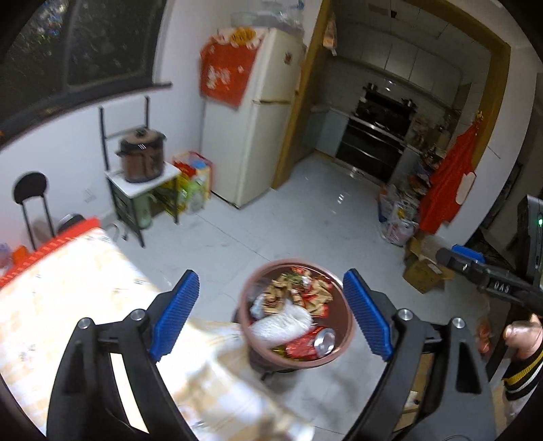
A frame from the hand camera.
(1) Is it the case that the spot at pixel x=398, y=132 is closer to the camera than the spot at pixel x=222, y=111? Yes or no?
Solution: No.
(2) Please report the distance between the lens and the spot at pixel x=423, y=116. Measure in m.
Solution: About 2.26 m.
(3) How far from the camera would you say the spot at pixel x=313, y=210 is, in m?
Solution: About 1.92 m.
(4) Measure the straight-line distance from the spot at pixel x=423, y=116 to the spot at pixel x=406, y=188. Measure in m.
Solution: About 1.32 m.
(5) Give me the range from the camera to the spot at pixel x=406, y=188. Measure in m.
Solution: About 2.16 m.
(6) Camera-to-spot at pixel x=380, y=57 range, in m?
Solution: About 2.03 m.
